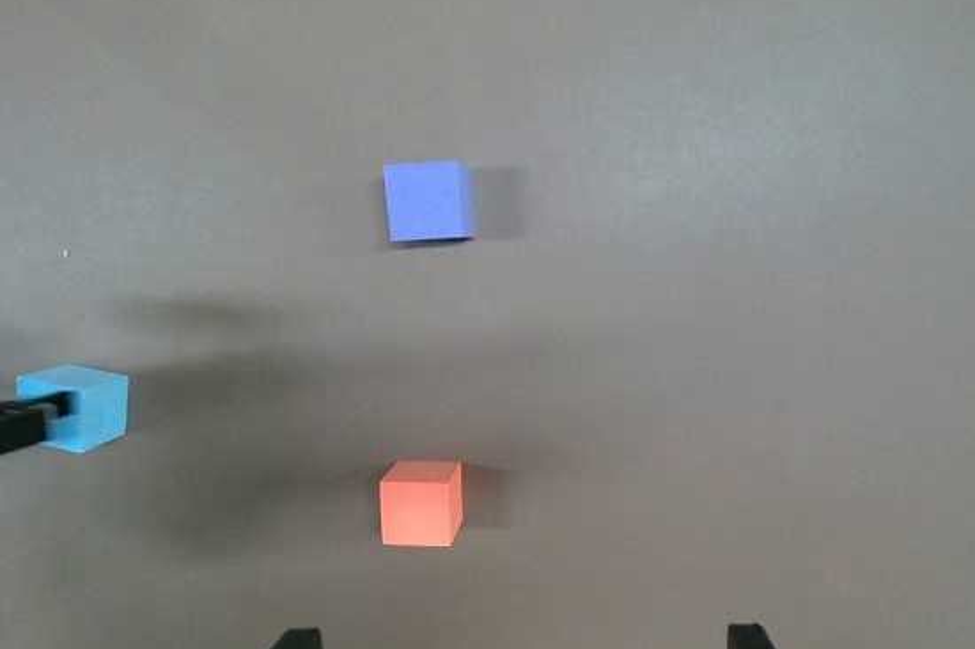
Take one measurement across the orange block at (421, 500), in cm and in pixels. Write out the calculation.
Actual size ≈ 7.8 cm
Edges: (421, 461), (421, 545)
Size in the image = 545 - 461 = 84 px
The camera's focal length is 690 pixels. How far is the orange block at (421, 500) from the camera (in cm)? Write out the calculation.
Distance from the camera = focal length · actual size / size in the image = 690 · 7.8 / 84 = 64.1 cm
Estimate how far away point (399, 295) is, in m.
0.62
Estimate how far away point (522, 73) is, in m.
0.57
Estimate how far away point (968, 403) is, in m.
0.62
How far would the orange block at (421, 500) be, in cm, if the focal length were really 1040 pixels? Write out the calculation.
Distance from the camera = focal length · actual size / size in the image = 1040 · 7.8 / 84 = 96.6 cm
